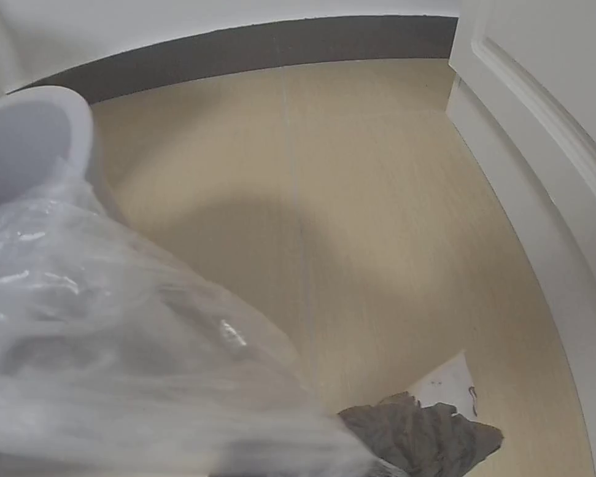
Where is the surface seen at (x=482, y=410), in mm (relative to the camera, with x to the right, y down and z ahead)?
(170, 155, 245)

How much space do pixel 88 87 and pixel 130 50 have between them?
135 mm

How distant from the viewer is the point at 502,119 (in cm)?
31.9

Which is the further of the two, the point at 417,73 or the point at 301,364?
the point at 417,73

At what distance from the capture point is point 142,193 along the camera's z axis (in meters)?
0.42

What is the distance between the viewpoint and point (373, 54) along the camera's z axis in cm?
58.8

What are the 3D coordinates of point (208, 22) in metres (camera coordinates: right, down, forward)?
(-0.161, -0.404, 0.510)

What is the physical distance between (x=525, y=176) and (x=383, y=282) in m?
0.20

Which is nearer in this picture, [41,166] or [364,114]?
[41,166]

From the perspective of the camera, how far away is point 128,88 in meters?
0.58

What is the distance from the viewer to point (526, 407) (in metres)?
0.24

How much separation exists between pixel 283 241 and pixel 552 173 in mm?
288

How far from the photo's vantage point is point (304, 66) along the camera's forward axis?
59.5 cm

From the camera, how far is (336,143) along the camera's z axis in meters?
0.45

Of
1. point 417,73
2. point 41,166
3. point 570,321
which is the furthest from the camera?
point 417,73

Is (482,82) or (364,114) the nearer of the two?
(482,82)

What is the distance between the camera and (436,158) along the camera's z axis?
16.79 inches

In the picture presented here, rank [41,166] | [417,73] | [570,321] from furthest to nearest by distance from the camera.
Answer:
1. [417,73]
2. [570,321]
3. [41,166]

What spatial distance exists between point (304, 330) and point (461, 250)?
0.656 ft

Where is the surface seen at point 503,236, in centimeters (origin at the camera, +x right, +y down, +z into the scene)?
(24.9, -0.3, 34.8)

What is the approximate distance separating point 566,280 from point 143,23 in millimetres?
747

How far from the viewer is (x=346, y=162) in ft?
1.41

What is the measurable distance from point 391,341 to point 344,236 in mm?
129
